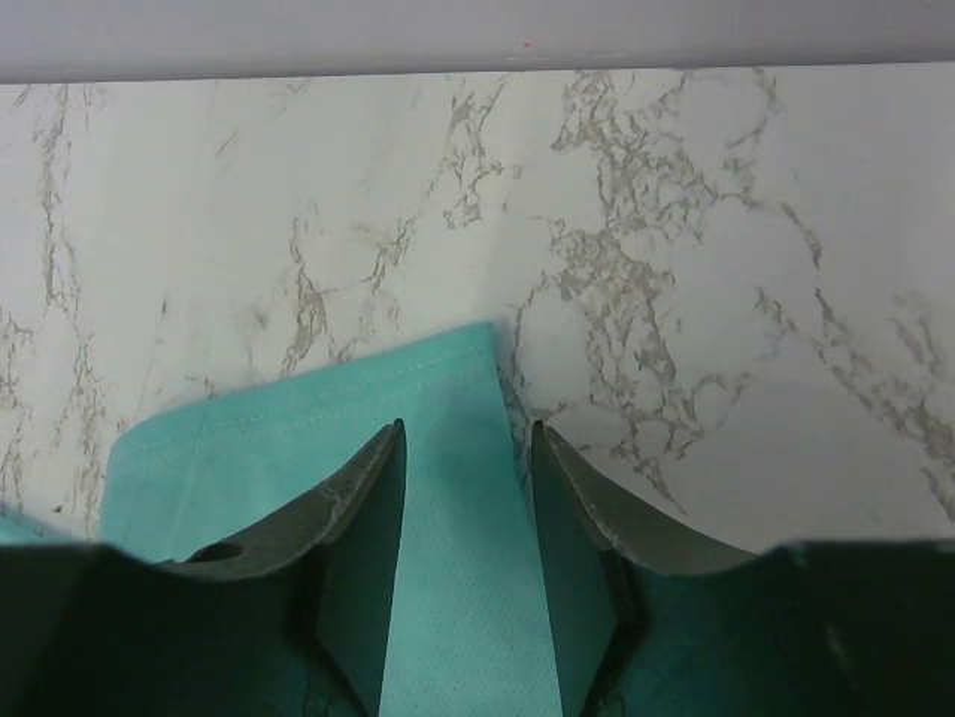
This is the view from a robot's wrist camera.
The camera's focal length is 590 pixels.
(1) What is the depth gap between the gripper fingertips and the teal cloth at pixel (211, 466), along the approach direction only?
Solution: Roughly 2.3 cm ahead of the tips.
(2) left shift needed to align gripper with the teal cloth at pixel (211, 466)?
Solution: Yes.
